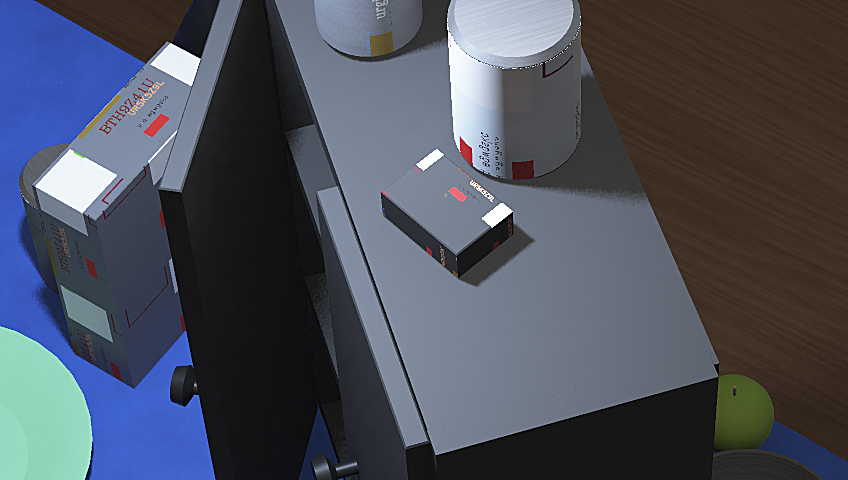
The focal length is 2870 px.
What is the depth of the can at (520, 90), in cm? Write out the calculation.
Actual span ≈ 7.3 cm
Opposite edges: (451, 90), (580, 90)
Span in pixels = 580 - 451 = 129 px
Depth = focal length · actual span / span in pixels = 2870 · 7.3 / 129 = 162.4 cm
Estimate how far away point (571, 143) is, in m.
1.652
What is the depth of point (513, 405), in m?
1.567
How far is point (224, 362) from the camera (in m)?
1.840
